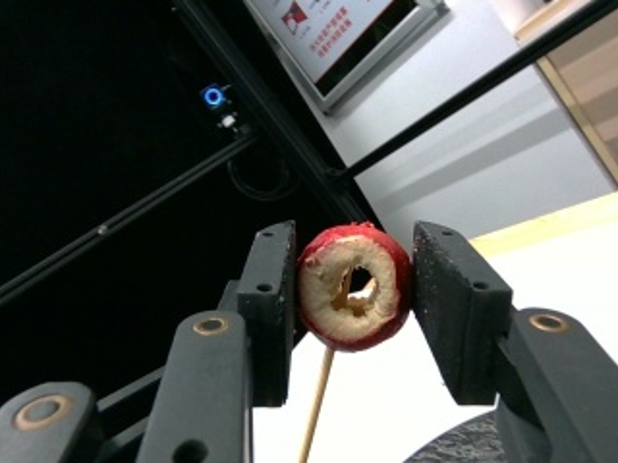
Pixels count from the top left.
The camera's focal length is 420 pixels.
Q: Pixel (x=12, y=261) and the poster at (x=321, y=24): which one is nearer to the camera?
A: pixel (x=12, y=261)
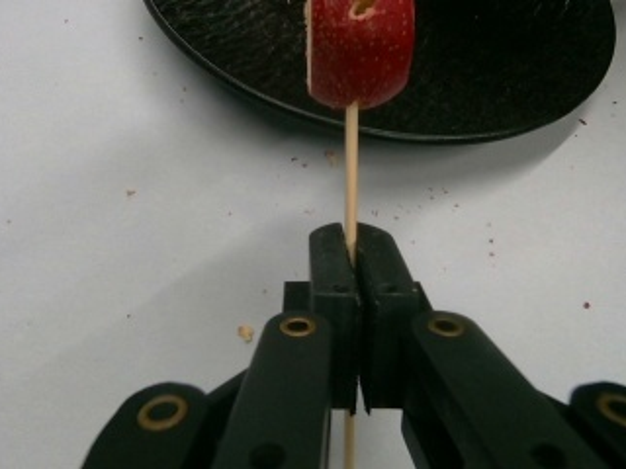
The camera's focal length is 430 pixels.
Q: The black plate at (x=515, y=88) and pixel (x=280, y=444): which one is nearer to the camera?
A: pixel (x=280, y=444)
